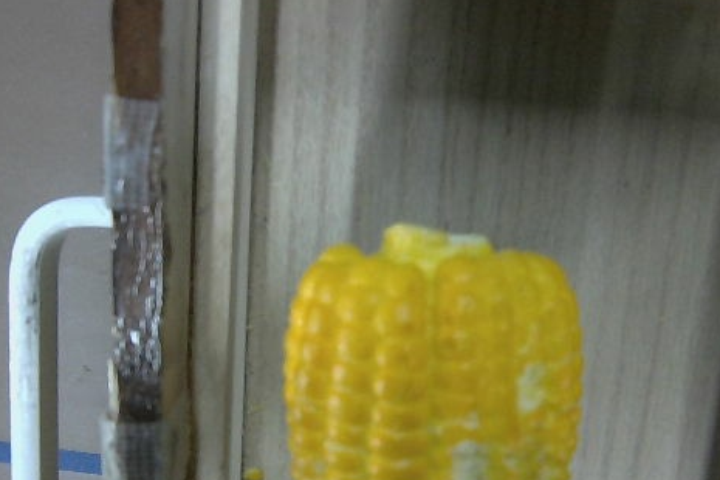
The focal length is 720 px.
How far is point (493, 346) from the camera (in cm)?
10.5
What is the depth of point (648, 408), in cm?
22.0
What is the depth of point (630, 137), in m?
0.206
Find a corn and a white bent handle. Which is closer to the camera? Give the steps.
Corn: pixel (434, 347), depth ≈ 10.6 cm
White bent handle: pixel (45, 229), depth ≈ 17.0 cm
Compare the depths: 10.6 < 17.0
Closer to the camera: corn
